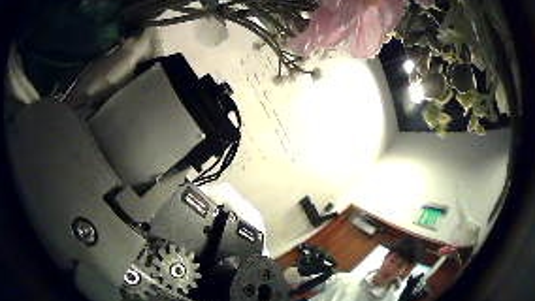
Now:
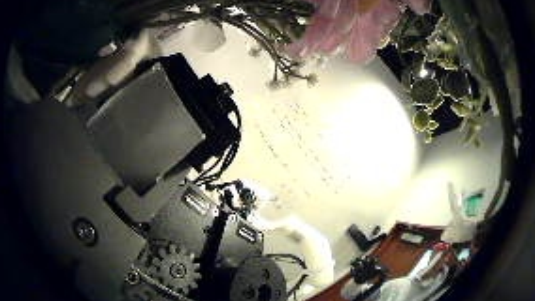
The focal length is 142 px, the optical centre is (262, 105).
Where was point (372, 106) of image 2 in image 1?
[347, 80]
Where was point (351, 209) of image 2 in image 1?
[307, 181]
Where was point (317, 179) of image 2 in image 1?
[276, 143]
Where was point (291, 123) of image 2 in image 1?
[256, 79]
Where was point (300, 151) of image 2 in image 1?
[262, 110]
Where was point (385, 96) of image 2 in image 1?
[363, 75]
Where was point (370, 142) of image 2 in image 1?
[337, 116]
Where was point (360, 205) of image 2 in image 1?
[317, 179]
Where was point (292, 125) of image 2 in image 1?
[258, 81]
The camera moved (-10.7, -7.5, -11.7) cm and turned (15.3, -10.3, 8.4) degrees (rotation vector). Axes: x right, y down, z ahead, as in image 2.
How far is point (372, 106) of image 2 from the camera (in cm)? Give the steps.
Match in image 1: (347, 80)
Lens distortion: too large to triangulate
Depth by eye ~ 140.9 cm
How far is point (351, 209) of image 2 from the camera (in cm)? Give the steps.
Match in image 1: (307, 181)
Lens distortion: too large to triangulate
Depth by eye ~ 100.4 cm
